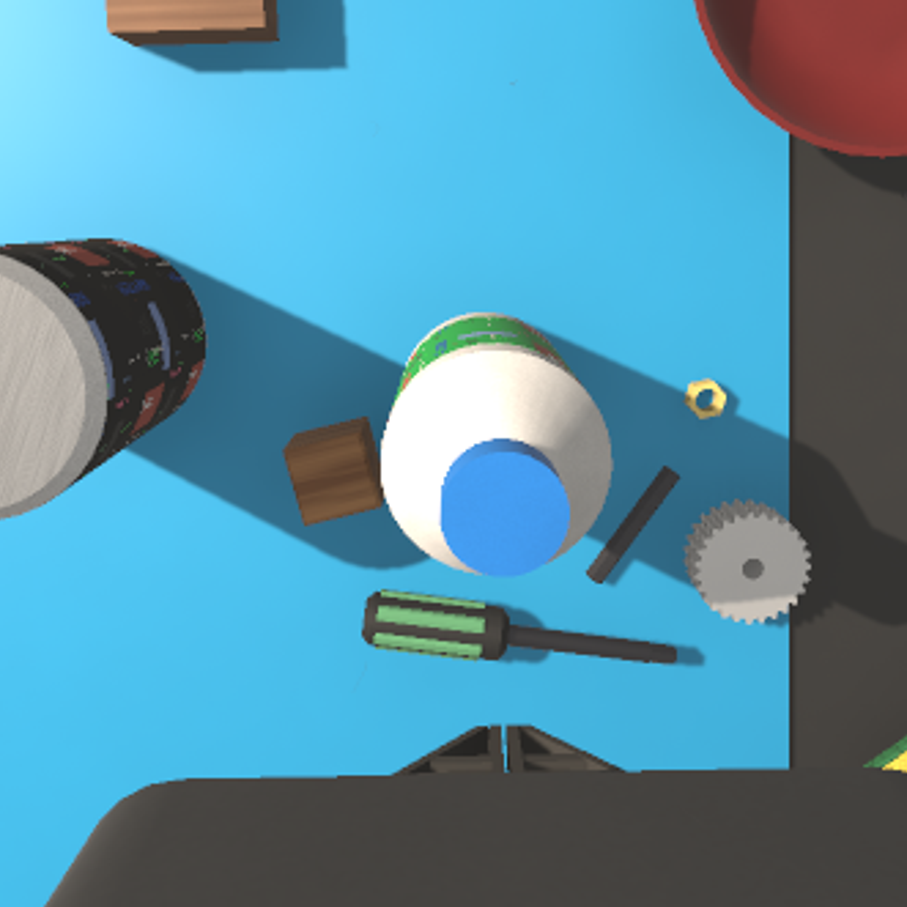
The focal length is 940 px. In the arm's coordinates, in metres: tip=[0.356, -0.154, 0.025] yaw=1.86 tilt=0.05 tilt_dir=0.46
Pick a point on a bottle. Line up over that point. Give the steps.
Bottle: pixel (500, 472)
Where the gripper would land: (482, 515)
Error right in the image ≈ 0.004 m
Error up in the image ≈ 0.010 m
Image right, in the arm's axes = (cos(yaw), sin(yaw)) = (cos(1.86), sin(1.86)) = (-0.285, 0.958)
Image up, in the arm's axes = (-sin(yaw), cos(yaw)) = (-0.958, -0.285)
Move = error right × image right + error up × image up = 0.004 × (-0.285, 0.958) + 0.010 × (-0.958, -0.285) = (-0.011, 0.001) m
Goal = tip + move = (0.356, -0.154) + (-0.011, 0.001) = (0.345, -0.153) m
Distance to move = √((-0.011)² + 0.001²) = 0.011 m
Lined up before moving (within 0.02 m)? 0.011 < 0.02, so yes
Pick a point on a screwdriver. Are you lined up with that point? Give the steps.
Screwdriver: pixel (483, 631)
Where the gripper would land: (482, 515)
Error right in the image ≈ 0.002 m
Error up in the image ≈ -0.086 m
Image right, in the arm's axes = (cos(yaw), sin(yaw)) = (cos(1.86), sin(1.86)) = (-0.285, 0.958)
Image up, in the arm's axes = (-sin(yaw), cos(yaw)) = (-0.958, -0.285)
Move = error right × image right + error up × image up = 0.002 × (-0.285, 0.958) + (-0.086) × (-0.958, -0.285) = (0.082, 0.026) m
Goal = tip + move = (0.356, -0.154) + (0.082, 0.026) = (0.438, -0.128) m
Distance to move = √(0.082² + 0.026²) = 0.086 m
Lined up (within 0.02 m)? 0.086 ≥ 0.02, so no
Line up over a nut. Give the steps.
Nut: pixel (711, 409)
Where the gripper would land: (482, 515)
Error right in the image ≈ 0.090 m
Error up in the image ≈ -0.007 m (measured parallel to the ground, though from here the point appears above the landing spot)
Image right, in the arm's axes = (cos(yaw), sin(yaw)) = (cos(1.86), sin(1.86)) = (-0.285, 0.958)
Image up, in the arm's axes = (-sin(yaw), cos(yaw)) = (-0.958, -0.285)
Move = error right × image right + error up × image up = 0.090 × (-0.285, 0.958) + (-0.007) × (-0.958, -0.285) = (-0.019, 0.088) m
Goal = tip + move = (0.356, -0.154) + (-0.019, 0.088) = (0.337, -0.066) m
Distance to move = √((-0.019)² + 0.088²) = 0.090 m
Lined up before moving (within 0.02 m)? 0.090 ≥ 0.02, so no
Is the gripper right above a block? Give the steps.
Block: pixel (335, 469)
Where the gripper would land: (482, 515)
Error right in the image ≈ -0.049 m
Error up in the image ≈ -0.020 m (measured parallel to the ground, though from here the point appears above the landing spot)
Image right, in the arm's axes = (cos(yaw), sin(yaw)) = (cos(1.86), sin(1.86)) = (-0.285, 0.958)
Image up, in the arm's axes = (-sin(yaw), cos(yaw)) = (-0.958, -0.285)
Move = error right × image right + error up × image up = -0.049 × (-0.285, 0.958) + (-0.020) × (-0.958, -0.285) = (0.033, -0.041) m
Goal = tip + move = (0.356, -0.154) + (0.033, -0.041) = (0.389, -0.195) m
Distance to move = √(0.033² + (-0.041)²) = 0.053 m
Lined up (within 0.02 m)? 0.053 ≥ 0.02, so no
